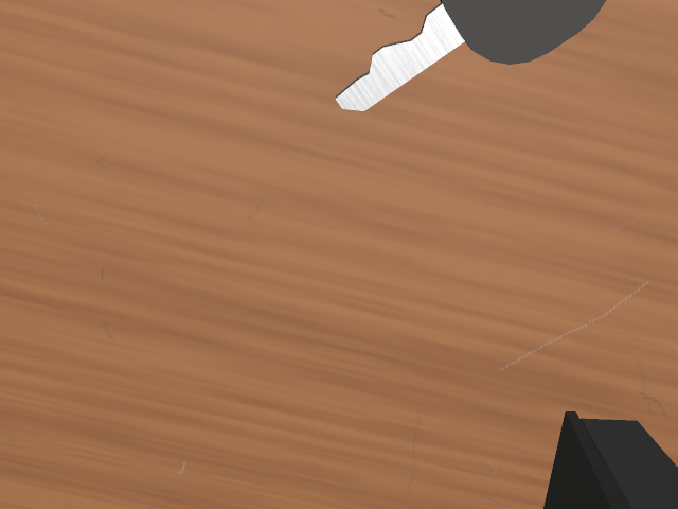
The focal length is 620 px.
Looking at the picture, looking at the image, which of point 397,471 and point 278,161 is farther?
point 397,471

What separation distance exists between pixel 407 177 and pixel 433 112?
1.3 cm

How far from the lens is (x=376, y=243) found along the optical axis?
12.8 cm

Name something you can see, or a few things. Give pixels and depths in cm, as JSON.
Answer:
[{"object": "key", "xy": [481, 32], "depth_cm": 10.6}]

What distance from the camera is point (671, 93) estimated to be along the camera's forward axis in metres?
0.112

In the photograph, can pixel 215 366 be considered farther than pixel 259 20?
Yes

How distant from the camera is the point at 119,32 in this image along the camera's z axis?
0.368ft

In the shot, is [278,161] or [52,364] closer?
[278,161]

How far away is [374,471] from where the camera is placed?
0.504 feet

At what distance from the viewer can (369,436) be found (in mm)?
149

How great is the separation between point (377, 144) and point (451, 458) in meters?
0.080

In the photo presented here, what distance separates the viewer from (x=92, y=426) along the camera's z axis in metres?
0.152

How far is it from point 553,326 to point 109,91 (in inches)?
4.00

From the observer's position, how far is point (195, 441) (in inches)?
5.99

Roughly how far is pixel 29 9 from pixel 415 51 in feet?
0.227

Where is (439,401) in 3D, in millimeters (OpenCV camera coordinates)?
(23, 34, 144)

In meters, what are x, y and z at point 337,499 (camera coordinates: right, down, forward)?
(0.000, 0.062, 0.158)

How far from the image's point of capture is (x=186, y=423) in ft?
0.492
